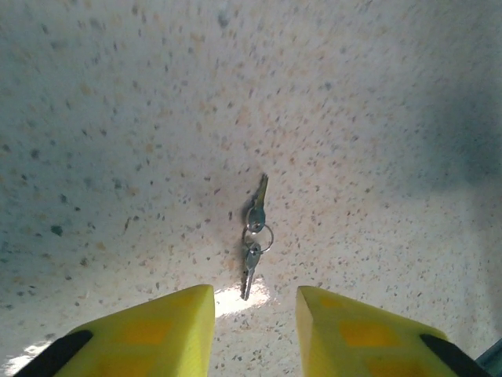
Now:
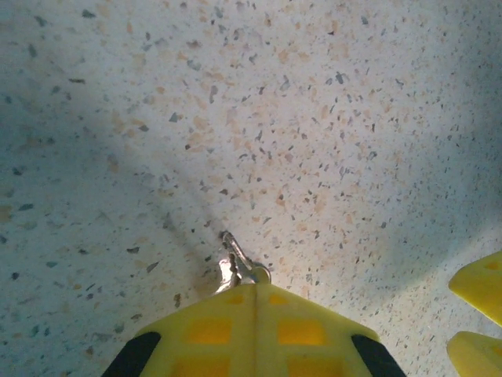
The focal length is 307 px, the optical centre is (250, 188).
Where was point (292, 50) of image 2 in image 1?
[296, 68]
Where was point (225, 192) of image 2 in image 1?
[258, 151]
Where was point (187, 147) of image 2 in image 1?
[236, 122]
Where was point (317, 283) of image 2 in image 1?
[319, 224]
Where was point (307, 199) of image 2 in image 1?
[309, 163]
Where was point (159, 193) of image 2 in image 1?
[221, 147]
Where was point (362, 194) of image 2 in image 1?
[349, 165]
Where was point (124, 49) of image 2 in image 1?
[206, 67]
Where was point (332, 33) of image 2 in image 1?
[321, 58]
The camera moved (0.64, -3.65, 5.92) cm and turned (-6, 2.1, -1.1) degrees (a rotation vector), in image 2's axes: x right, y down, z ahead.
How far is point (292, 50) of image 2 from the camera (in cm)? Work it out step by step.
Match in image 1: (296, 68)
Lens distortion: small
With the camera's turn undone = (296, 68) rotated by (6, -2.1, 1.1) degrees = (289, 31)
Disparity in y = 31 - 50 = -19 px
Pixels from centre = 31 - 188 = -157 px
Depth = (focal length × move down - pixels from centre × move ahead) / disparity = (307 × (-3.65) - (-157) × 5.92) / (-19) = (-1120.55 - (-929.44)) / (-19) = -191.11 / (-19) = 10.1 cm
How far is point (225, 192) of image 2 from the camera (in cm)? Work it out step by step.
Match in image 1: (258, 151)
Lens distortion: small
With the camera's turn undone = (258, 151) rotated by (6, -2.1, 1.1) degrees = (248, 118)
Disparity in y = 118 - 192 = -74 px
Pixels from centre = 118 - 188 = -70 px
Depth = (focal length × move down - pixels from centre × move ahead) / disparity = (307 × (-3.65) - (-70) × 5.92) / (-74) = (-1120.55 - (-414.4)) / (-74) = -706.15 / (-74) = 9.5 cm
